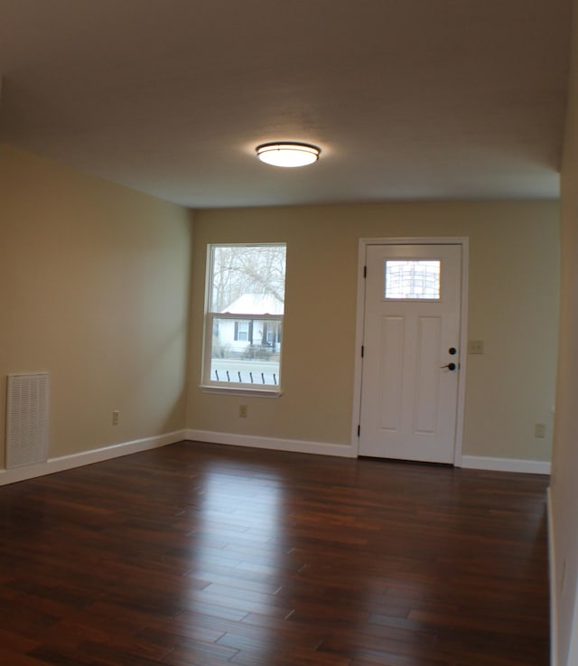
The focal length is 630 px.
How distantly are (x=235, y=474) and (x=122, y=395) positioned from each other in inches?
51.3

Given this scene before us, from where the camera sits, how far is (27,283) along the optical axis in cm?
444

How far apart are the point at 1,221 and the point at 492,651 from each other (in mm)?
3807

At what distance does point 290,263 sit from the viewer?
6.04 m

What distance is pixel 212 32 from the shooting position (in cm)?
247

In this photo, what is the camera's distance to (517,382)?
212 inches

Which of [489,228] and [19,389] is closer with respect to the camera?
[19,389]

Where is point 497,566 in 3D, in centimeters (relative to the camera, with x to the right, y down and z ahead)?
(105, 118, 317)

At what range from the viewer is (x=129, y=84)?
10.0ft

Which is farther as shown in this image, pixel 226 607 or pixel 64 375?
pixel 64 375

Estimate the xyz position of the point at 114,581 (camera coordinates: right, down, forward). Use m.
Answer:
(-0.78, 1.10, 2.79)

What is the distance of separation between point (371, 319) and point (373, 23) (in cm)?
361

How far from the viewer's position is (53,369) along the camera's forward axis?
4707mm

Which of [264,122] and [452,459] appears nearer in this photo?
[264,122]

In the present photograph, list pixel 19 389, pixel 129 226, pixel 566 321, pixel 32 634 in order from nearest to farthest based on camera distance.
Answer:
pixel 32 634
pixel 566 321
pixel 19 389
pixel 129 226

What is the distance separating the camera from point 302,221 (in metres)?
6.00

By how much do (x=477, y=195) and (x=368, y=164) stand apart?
1.34 m

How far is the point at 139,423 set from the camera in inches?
224

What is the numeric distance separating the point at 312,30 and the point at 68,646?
96.4 inches

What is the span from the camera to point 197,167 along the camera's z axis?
464 centimetres

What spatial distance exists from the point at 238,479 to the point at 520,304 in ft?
9.23

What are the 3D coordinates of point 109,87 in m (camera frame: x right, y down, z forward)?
(-0.89, -1.22, 3.10)

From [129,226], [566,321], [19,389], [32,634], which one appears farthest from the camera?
[129,226]
